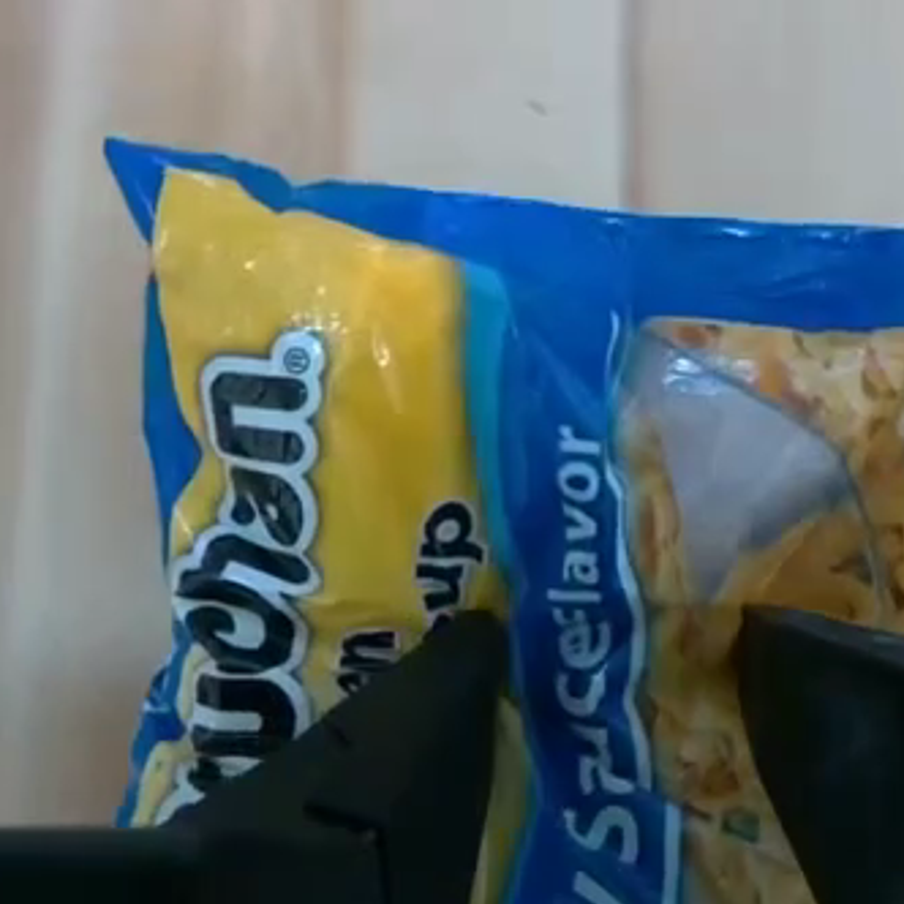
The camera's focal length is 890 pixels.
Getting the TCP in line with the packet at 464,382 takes 2 cm left and 3 cm up.
